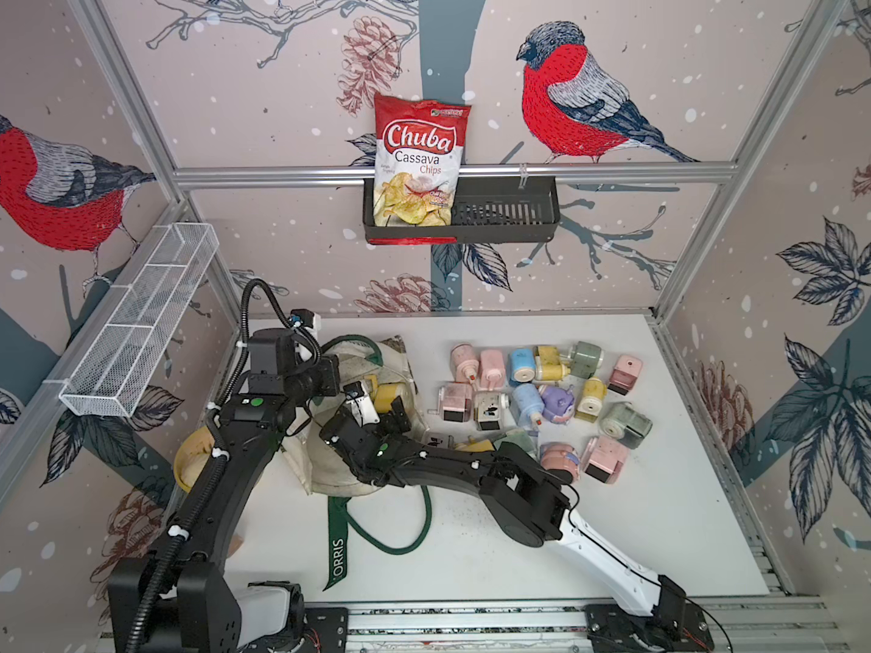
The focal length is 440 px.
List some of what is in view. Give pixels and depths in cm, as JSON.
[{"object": "pink square pencil sharpener", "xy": [624, 372], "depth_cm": 103.4}, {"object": "pink boxy pencil sharpener", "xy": [606, 459], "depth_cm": 89.8}]
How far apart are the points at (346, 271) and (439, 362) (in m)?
0.347
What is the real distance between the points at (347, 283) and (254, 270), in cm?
24.3
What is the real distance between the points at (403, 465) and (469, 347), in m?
0.431
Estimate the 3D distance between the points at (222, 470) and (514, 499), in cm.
36.6
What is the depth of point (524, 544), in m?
0.634
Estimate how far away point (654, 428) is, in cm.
94.9
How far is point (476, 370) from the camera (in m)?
1.045
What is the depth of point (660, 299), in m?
1.240
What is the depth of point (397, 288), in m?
1.224
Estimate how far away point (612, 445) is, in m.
0.916
